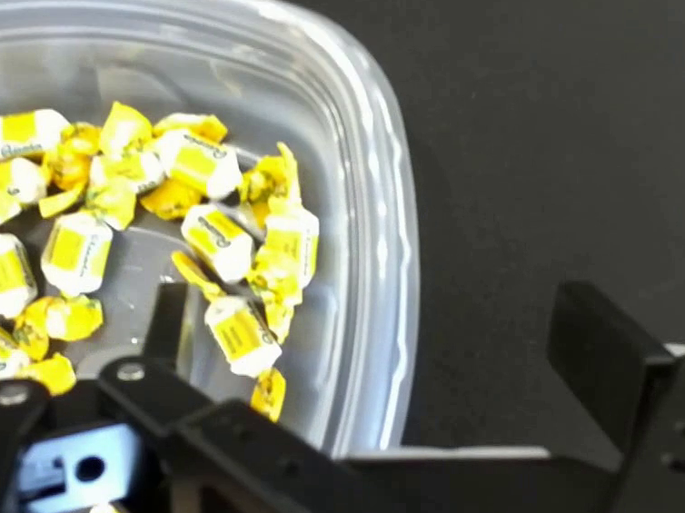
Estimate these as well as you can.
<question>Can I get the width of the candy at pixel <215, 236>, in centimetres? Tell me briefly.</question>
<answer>The candy at pixel <215, 236> is approximately 1.4 centimetres in width.</answer>
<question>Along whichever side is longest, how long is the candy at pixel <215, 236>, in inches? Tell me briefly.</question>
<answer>The longest visible dimension of the candy at pixel <215, 236> is 1.0 inches.</answer>
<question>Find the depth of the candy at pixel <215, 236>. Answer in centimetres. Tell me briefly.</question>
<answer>The candy at pixel <215, 236> is at a depth of 19.2 centimetres.</answer>
